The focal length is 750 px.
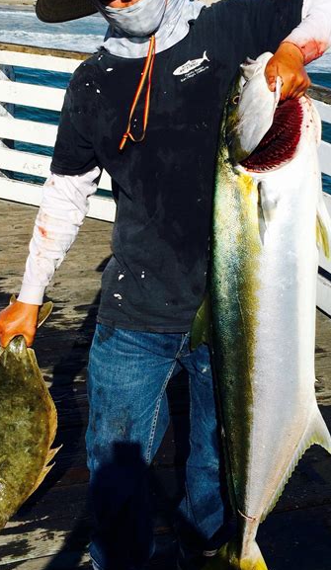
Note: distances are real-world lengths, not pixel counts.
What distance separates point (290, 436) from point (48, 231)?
3.56ft

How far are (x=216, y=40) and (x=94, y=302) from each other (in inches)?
132

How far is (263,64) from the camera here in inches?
72.2

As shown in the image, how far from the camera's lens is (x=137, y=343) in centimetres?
253

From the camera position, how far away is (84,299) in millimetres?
5619

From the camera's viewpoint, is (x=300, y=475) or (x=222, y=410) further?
(x=300, y=475)

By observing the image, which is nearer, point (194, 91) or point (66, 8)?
point (194, 91)

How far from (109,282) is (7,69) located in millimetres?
5458

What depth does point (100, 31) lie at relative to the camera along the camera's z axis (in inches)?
2899

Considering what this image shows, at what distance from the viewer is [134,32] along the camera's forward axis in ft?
7.81

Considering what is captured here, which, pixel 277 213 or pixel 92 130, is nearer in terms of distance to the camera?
pixel 277 213

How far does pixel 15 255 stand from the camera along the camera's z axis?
20.9 ft

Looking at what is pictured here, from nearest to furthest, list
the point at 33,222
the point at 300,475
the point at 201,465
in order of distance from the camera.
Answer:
the point at 201,465 < the point at 300,475 < the point at 33,222

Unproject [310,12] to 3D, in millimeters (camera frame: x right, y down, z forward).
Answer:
(442, -831, 2254)

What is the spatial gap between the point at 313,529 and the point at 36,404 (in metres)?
1.39

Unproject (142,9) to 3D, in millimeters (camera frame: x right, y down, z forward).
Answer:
(-71, -863, 2315)

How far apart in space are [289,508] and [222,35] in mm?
2151

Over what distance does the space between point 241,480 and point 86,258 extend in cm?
429

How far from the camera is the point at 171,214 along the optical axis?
96.5 inches

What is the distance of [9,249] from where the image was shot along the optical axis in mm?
6496

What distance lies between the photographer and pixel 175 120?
2.39 metres

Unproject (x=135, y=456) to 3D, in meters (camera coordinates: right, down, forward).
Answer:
(-0.10, 0.60, 2.63)

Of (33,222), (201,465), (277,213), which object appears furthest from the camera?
(33,222)
